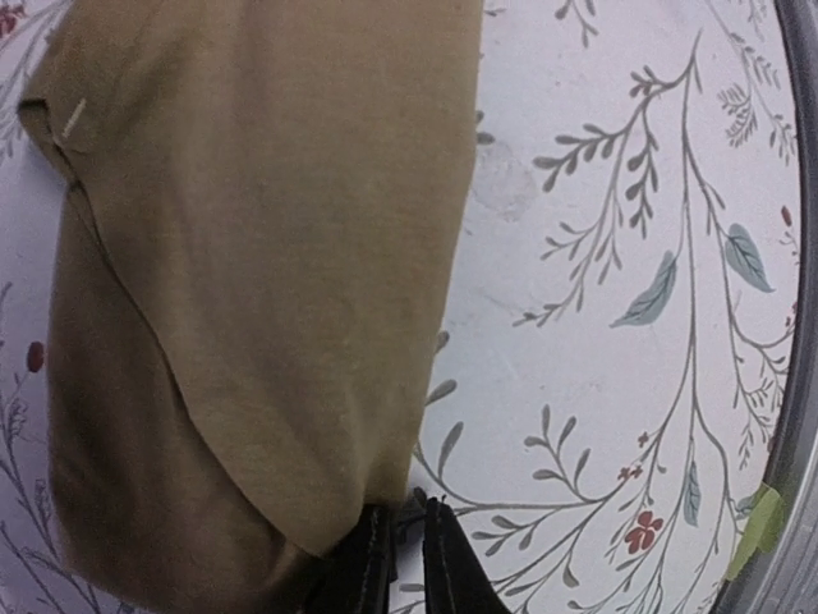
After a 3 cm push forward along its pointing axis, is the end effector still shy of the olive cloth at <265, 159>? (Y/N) N
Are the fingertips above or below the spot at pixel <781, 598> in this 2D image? The fingertips appear above the spot at pixel <781, 598> in the 2D image.
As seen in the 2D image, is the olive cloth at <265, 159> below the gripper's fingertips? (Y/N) N.
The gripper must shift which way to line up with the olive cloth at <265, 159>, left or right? For the olive cloth at <265, 159>, it's left.
